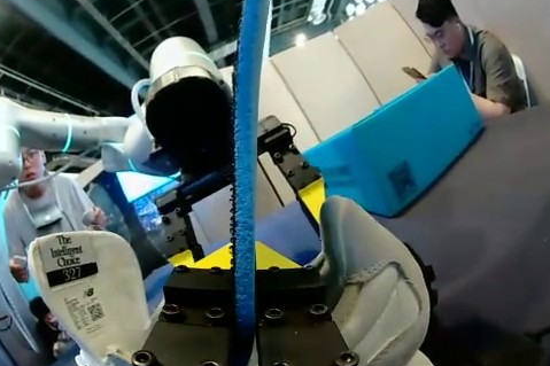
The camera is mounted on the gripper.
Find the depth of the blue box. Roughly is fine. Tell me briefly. Roughly 29 centimetres.
